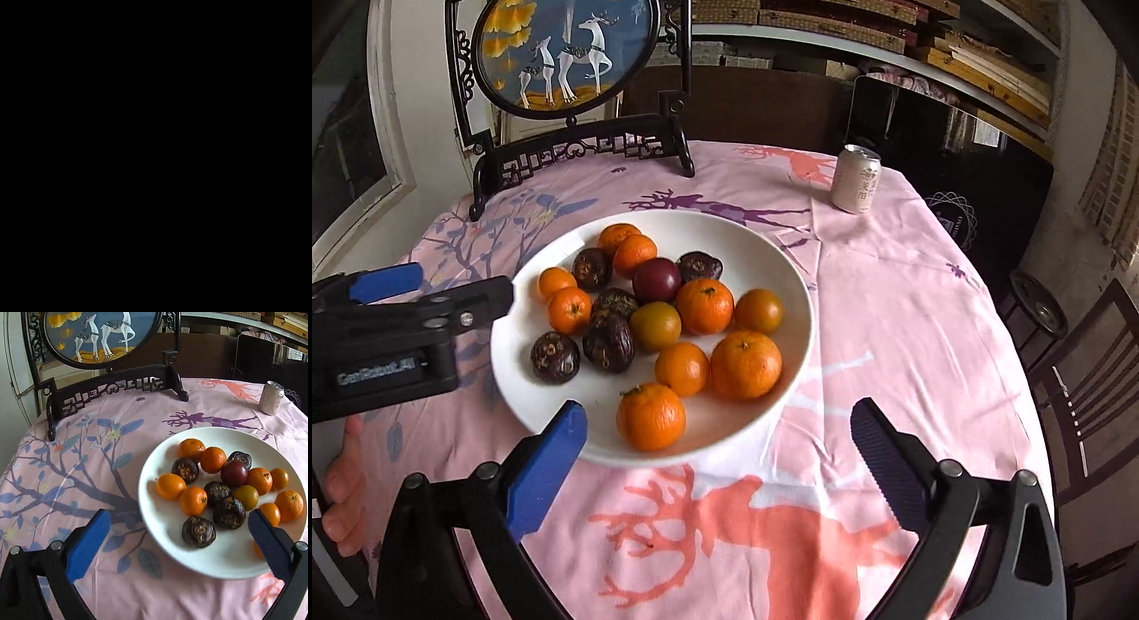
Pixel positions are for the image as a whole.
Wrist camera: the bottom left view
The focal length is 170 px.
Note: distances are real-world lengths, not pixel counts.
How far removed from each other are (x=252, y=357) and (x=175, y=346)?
77.1cm

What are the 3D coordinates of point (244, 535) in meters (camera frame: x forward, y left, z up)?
(0.186, -0.113, -0.092)

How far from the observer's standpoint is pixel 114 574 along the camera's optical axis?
17.4 centimetres

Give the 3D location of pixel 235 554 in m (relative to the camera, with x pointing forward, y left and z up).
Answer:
(0.171, -0.096, -0.110)

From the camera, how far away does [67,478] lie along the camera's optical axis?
28.3 cm

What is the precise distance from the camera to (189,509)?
7.65 inches

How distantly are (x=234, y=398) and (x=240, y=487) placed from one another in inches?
14.26

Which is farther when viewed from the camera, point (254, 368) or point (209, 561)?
point (254, 368)

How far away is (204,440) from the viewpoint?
28.8 centimetres

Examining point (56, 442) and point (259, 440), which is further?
point (56, 442)

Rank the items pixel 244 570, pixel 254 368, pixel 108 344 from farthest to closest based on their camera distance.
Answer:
pixel 254 368
pixel 108 344
pixel 244 570

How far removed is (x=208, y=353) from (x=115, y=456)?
0.976 meters

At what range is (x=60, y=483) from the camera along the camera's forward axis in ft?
0.904

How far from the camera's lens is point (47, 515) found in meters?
0.233

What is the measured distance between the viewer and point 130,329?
1.046ft

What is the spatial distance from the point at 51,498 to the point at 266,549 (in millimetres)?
303

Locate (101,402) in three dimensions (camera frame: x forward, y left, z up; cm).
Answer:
(45.4, 15.6, 18.0)

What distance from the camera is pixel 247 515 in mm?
202

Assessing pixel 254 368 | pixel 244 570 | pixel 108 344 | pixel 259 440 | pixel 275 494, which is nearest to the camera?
pixel 244 570

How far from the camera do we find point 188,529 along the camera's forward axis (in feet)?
0.593

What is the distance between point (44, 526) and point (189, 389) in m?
0.514

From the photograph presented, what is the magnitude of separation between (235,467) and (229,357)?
102.3 centimetres

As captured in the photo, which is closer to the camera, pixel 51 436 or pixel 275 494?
pixel 275 494
